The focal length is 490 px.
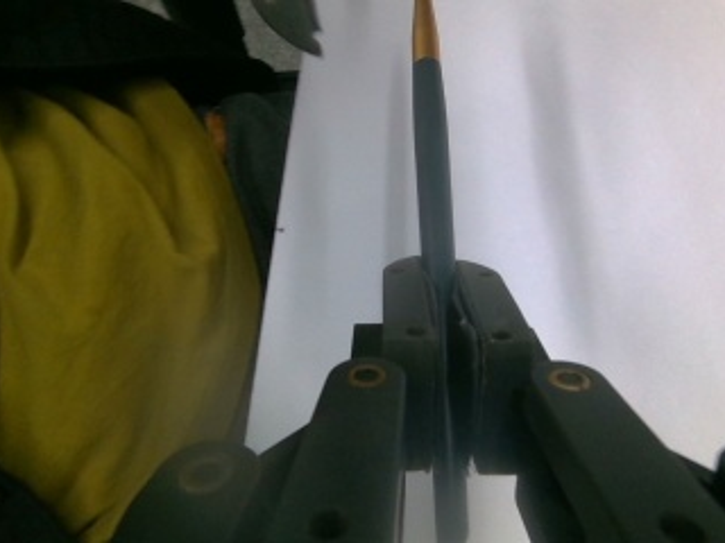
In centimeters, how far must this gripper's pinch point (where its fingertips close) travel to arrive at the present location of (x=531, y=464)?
4.6

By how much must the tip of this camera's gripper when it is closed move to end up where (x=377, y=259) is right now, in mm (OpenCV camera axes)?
(-10, -13, 75)

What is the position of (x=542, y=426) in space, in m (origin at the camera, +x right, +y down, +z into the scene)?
(0.024, 0.020, 0.063)

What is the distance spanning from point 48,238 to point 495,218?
0.221 metres

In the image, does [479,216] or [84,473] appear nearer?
[479,216]

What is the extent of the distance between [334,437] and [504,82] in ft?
0.578

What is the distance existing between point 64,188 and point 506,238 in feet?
0.757

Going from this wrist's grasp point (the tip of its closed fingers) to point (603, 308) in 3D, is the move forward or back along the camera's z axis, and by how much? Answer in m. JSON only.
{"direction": "forward", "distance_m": 0.050}

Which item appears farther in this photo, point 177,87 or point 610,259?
point 177,87

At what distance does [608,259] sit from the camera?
6.51 inches

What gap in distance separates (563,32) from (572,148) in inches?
2.07

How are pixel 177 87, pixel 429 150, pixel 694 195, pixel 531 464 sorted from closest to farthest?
pixel 531 464 → pixel 429 150 → pixel 694 195 → pixel 177 87

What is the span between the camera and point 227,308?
0.277m

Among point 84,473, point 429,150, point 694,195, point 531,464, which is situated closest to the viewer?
point 531,464

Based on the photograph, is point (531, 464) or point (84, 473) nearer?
point (531, 464)

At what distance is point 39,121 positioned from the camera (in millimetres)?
285

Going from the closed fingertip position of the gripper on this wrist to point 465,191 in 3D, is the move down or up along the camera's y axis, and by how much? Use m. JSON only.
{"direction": "up", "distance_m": 0.039}

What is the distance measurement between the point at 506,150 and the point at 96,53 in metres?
0.236

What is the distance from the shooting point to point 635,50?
0.184 meters

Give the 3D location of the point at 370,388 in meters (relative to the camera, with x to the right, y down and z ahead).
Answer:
(0.001, 0.016, 0.069)

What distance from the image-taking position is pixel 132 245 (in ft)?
0.870

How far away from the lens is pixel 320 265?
0.192m

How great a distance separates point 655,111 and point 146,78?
0.303m

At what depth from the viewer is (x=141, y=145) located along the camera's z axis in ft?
0.992

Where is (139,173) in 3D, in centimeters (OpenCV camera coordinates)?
(-12.8, -5.7, 29.0)

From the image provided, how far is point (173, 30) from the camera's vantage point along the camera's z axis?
1.058ft

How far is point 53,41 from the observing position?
0.267 meters
